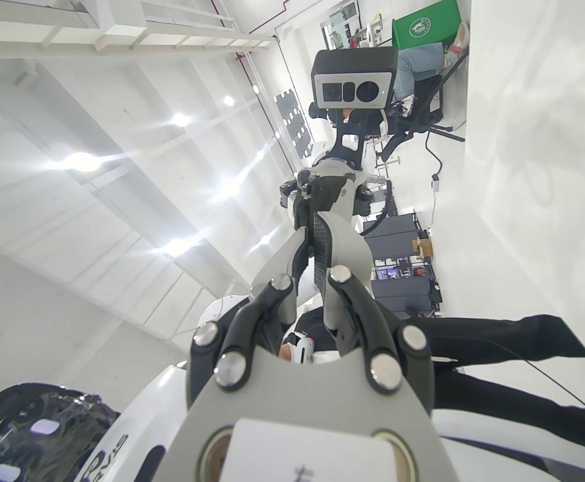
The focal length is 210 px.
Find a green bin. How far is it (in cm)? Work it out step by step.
Location: (437, 22)
Edges: (392, 26), (459, 22)
Span in the image = sqrt((459 - 392)^2 + (26 - 22)^2) = 67 px
True span ≈ 48.4 cm
Depth = focal length * true span / span in the image = 210 * 48.4 / 67 = 151.7 cm
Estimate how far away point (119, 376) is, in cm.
335.5
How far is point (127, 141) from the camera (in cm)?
338.7
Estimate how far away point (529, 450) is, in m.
0.24
